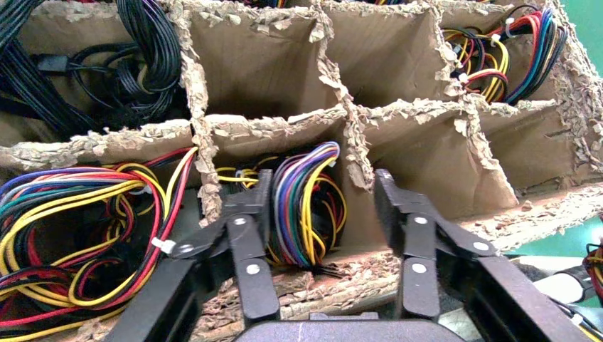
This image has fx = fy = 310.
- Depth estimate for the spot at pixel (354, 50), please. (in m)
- Approximately 0.257 meters.
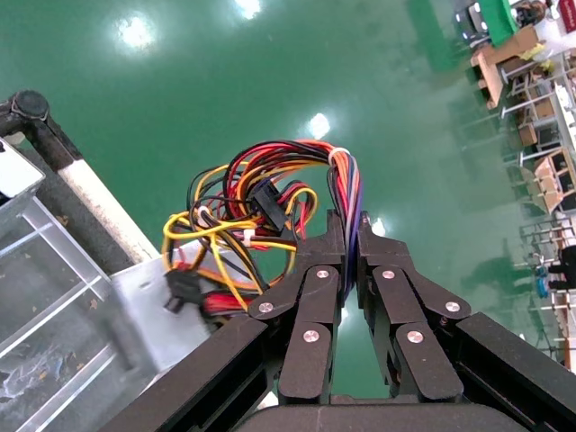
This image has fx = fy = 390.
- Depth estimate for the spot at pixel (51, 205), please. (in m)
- Approximately 0.428 meters.
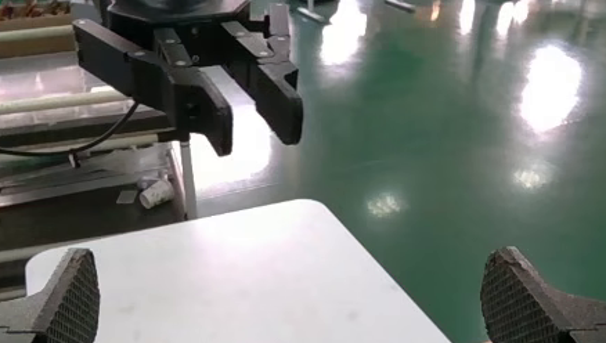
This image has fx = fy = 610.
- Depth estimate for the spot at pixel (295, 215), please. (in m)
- Approximately 1.121 meters.
